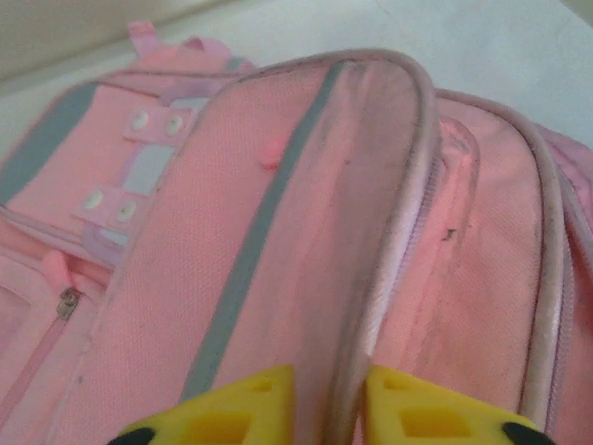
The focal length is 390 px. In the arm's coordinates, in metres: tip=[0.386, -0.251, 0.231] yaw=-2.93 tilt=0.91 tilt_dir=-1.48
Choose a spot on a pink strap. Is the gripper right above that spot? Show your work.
Pink strap: pixel (145, 40)
Where the gripper would land: (283, 416)
Error right in the image ≈ -0.150 m
Error up in the image ≈ 0.343 m
Image right, in the arm's axes = (cos(yaw), sin(yaw)) = (cos(-2.93), sin(-2.93)) = (-0.978, -0.210)
Image up, in the arm's axes = (-sin(yaw), cos(yaw)) = (0.210, -0.978)
Move = error right × image right + error up × image up = -0.150 × (-0.978, -0.210) + 0.343 × (0.210, -0.978) = (0.219, -0.304) m
Target = tip + move = (0.386, -0.251) + (0.219, -0.304) = (0.605, -0.555) m
Distance to move = √(0.219² + (-0.304)²) = 0.375 m
Lined up (within 0.02 m)? 0.375 ≥ 0.02, so no
